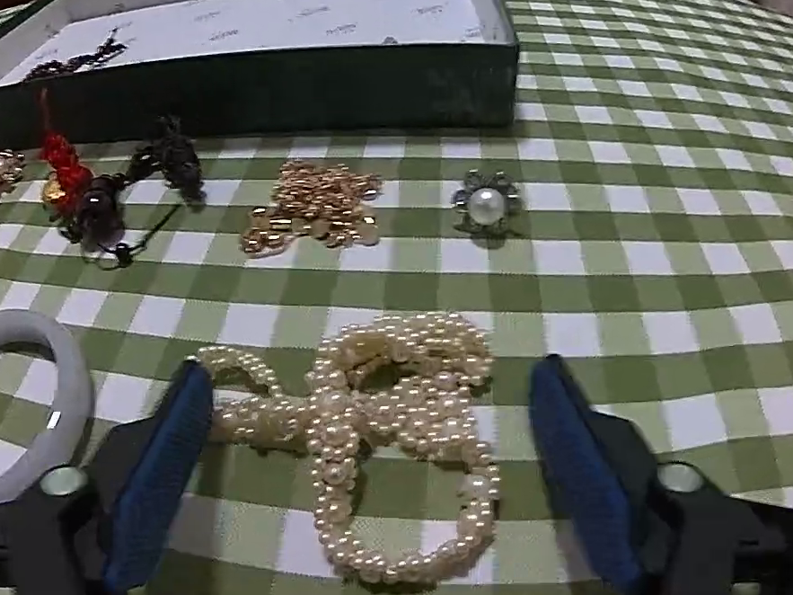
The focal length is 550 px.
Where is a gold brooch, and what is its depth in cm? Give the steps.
Position in the image: (313, 207)
Edges: (253, 211), (376, 197)
Size in the image = √((376 - 253)² + (211 - 197)²) = 124 px
Physical size ≈ 4.1 cm
Distance from the camera = focal length · physical size / size in the image = 550 · 4.1 / 124 = 18.2 cm
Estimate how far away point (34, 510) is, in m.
0.06
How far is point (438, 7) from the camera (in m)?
0.32
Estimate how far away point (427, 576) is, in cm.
9.3
